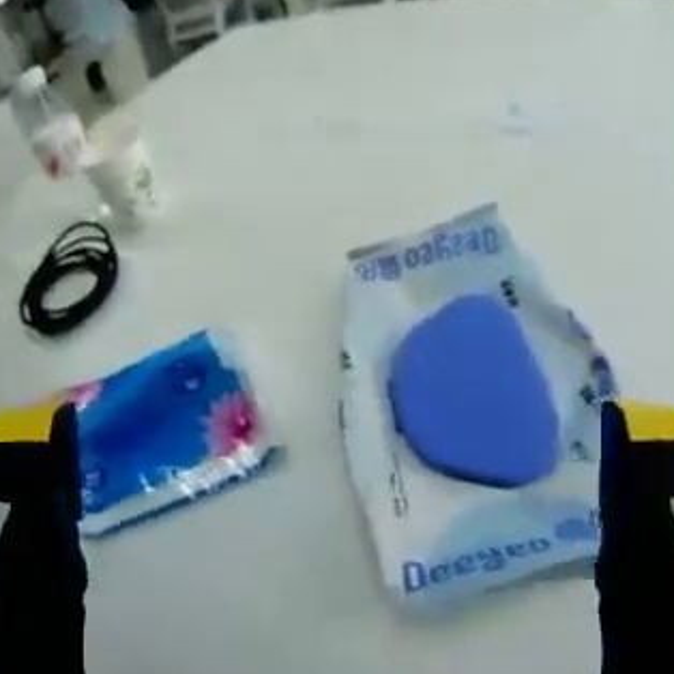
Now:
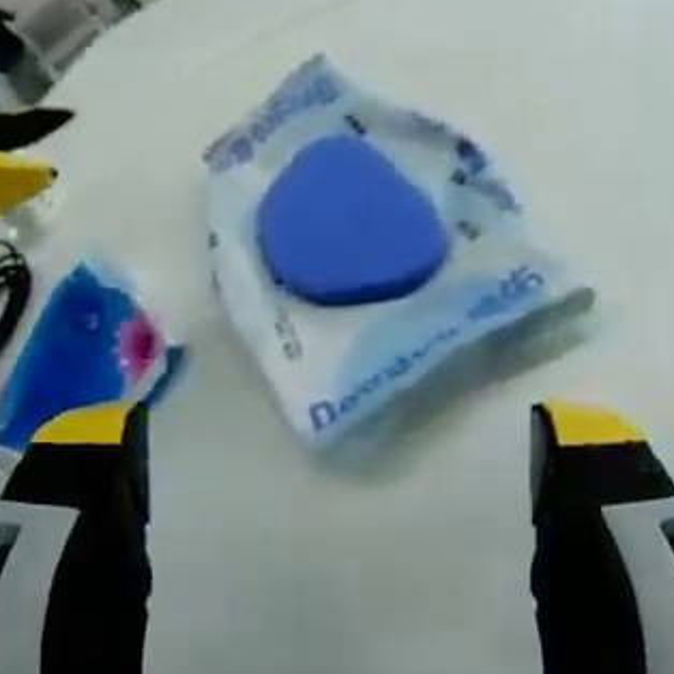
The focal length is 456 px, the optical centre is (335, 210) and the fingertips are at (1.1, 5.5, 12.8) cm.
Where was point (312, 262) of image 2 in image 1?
[437, 427]
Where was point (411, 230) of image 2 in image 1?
[531, 431]
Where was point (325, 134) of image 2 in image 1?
[480, 292]
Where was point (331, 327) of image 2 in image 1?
[438, 494]
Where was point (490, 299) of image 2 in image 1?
[578, 523]
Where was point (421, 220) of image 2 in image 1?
[543, 424]
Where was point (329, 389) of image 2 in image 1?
[424, 553]
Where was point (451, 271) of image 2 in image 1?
[554, 483]
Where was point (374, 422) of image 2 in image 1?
[460, 602]
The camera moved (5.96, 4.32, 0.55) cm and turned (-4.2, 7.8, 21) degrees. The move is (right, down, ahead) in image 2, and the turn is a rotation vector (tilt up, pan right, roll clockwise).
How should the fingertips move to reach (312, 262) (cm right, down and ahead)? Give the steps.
Match in image 1: (437, 427)
Lens distortion: too large to triangulate
Depth by eye ≈ 18.6 cm
Right of the camera = (x − centre x) × depth ÷ focal length = (312 − 335) × 18.6 ÷ 456 = -0.9 cm
Down from the camera = (y − centre y) × depth ÷ focal length = (262 − 210) × 18.6 ÷ 456 = 2.1 cm
Offset = (right, down, depth) − fingertips = (-0.9, 2.1, 18.6) − (1.1, 5.5, 12.8) = (-2.0, -3.4, 5.8) cm
Would closing now pinch that exact spot? no
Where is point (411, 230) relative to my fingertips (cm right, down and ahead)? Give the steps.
Match in image 1: (531, 431)
Lens distortion: too large to triangulate
Depth by eye ≈ 17.8 cm
Right of the camera = (x − centre x) × depth ÷ focal length = (411 − 335) × 17.8 ÷ 456 = 3.0 cm
Down from the camera = (y − centre y) × depth ÷ focal length = (230 − 210) × 17.8 ÷ 456 = 0.8 cm
Offset = (right, down, depth) − fingertips = (3.0, 0.8, 17.8) − (1.1, 5.5, 12.8) = (1.9, -4.7, 5.0) cm
Would closing now pinch that exact spot? no
